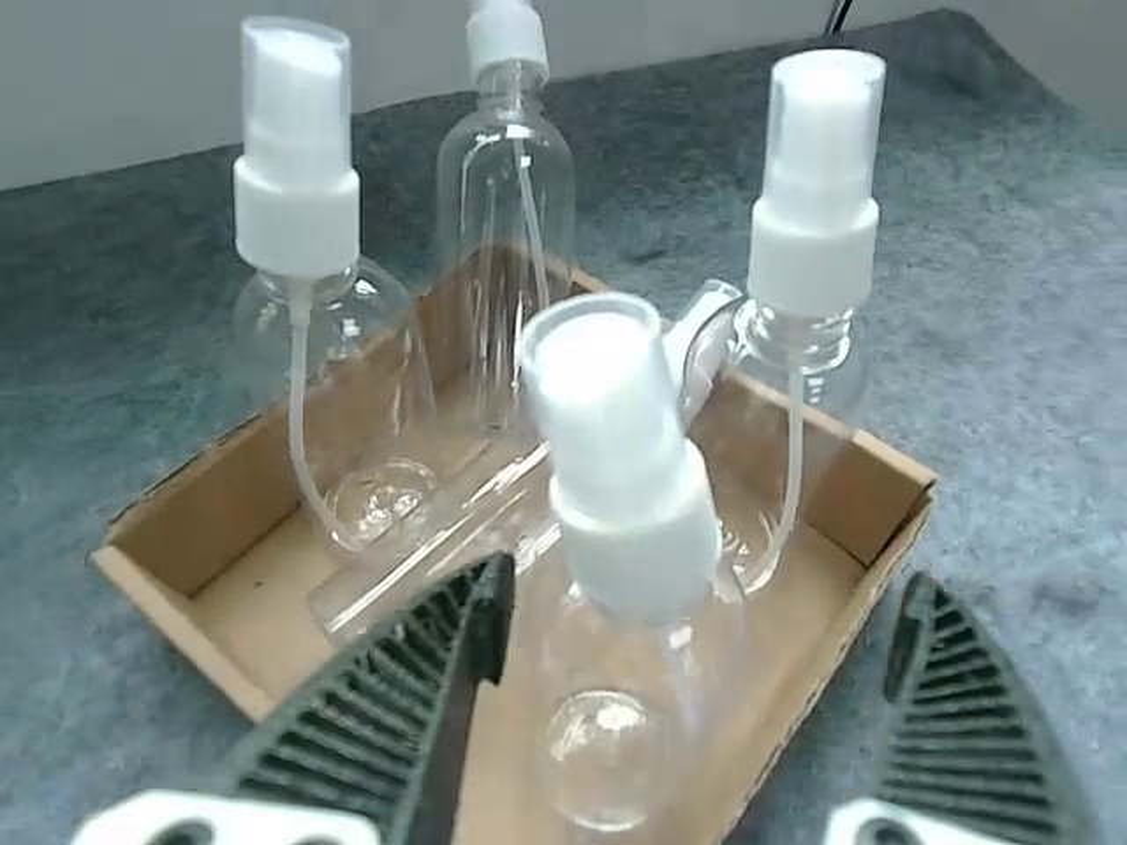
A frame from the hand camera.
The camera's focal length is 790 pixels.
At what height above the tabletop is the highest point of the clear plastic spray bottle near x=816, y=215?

It reaches 5.8 inches.

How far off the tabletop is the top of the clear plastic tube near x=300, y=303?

It reaches 4.0 inches.

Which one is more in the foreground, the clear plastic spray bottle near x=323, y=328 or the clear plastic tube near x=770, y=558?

The clear plastic spray bottle is closer.

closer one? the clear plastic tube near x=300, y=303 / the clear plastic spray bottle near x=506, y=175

The clear plastic tube is nearer.

